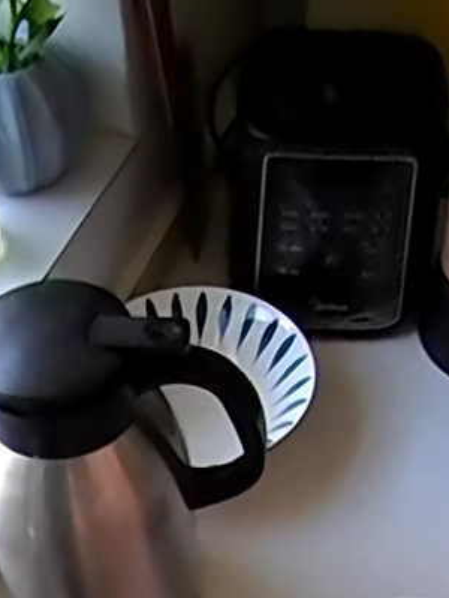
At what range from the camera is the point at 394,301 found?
816 mm

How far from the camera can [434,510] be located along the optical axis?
2.691 ft

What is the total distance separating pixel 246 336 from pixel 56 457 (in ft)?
1.26

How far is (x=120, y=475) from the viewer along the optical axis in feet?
1.70

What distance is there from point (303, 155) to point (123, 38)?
180 mm

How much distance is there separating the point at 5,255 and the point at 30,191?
0.205 ft

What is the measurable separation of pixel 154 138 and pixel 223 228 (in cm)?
13.6

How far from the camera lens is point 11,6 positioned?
72.9 cm

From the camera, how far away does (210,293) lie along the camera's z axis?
82.5cm

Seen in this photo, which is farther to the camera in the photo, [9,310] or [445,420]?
[445,420]

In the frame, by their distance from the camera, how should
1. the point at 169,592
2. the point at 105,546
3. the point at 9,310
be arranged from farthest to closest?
the point at 169,592
the point at 105,546
the point at 9,310

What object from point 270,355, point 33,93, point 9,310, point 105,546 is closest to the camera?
point 9,310

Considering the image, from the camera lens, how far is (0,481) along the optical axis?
50.9 cm

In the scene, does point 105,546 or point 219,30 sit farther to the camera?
point 219,30

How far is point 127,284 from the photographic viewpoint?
0.89 meters

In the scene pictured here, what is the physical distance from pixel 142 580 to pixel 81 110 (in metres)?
0.39

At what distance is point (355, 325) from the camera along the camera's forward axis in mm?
838

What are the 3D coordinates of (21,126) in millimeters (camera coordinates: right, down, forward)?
(-157, -132, 721)

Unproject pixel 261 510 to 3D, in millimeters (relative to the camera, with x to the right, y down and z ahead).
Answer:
(34, 193, 817)

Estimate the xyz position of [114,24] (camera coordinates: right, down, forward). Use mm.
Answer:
(-89, -220, 766)

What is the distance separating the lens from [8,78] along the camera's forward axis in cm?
71.5
